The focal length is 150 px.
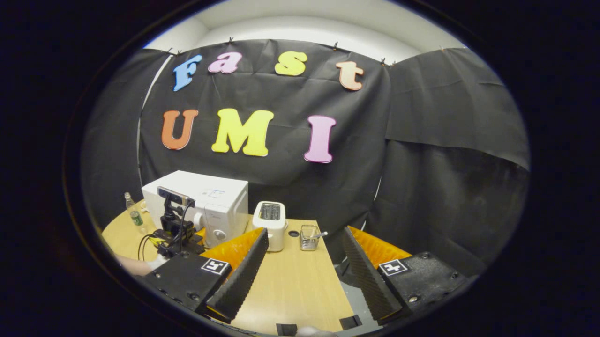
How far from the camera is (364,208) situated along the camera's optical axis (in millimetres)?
980

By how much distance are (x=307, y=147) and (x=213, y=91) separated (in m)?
0.766

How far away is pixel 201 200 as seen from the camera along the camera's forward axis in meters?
0.420

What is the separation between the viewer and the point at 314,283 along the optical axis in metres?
0.385

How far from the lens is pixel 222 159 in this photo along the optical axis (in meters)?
0.827

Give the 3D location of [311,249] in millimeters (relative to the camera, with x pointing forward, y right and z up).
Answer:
(578, 39, -385)

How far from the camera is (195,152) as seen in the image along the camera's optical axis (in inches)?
29.54

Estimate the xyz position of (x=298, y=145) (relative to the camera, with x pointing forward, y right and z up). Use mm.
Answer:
(852, -24, 175)

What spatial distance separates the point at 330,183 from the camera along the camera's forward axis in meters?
0.919

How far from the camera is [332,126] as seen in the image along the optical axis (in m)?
0.838

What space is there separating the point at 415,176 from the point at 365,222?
557mm

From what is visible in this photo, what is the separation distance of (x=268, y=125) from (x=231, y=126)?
0.777ft

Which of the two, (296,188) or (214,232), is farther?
(296,188)

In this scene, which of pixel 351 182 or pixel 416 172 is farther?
pixel 351 182

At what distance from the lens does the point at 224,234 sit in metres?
0.412

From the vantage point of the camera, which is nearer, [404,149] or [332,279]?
[332,279]

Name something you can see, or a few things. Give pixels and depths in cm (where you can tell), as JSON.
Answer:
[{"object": "microwave oven", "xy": [206, 206], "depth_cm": 39.2}, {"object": "small wire basket", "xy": [309, 238]}, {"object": "cream-coloured toaster", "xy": [271, 224], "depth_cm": 51.6}]

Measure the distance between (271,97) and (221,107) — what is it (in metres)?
0.327
